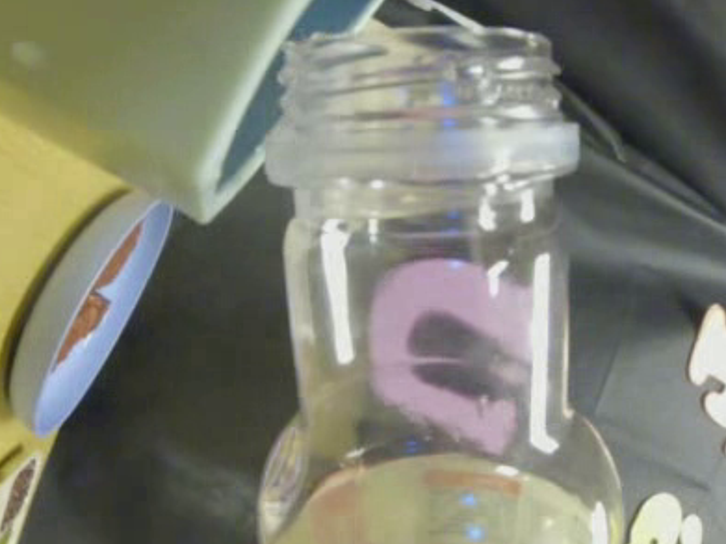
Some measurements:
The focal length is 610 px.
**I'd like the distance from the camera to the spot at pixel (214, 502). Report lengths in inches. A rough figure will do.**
Roughly 29 inches

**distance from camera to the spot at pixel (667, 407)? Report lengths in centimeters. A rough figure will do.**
Roughly 101 centimeters

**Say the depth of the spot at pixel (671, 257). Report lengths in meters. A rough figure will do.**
Roughly 1.07 meters

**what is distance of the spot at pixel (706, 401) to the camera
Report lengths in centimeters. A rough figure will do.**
Roughly 105 centimeters

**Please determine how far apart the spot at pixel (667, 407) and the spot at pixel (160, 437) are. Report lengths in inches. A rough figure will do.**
Roughly 35 inches

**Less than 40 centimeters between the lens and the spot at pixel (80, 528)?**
No

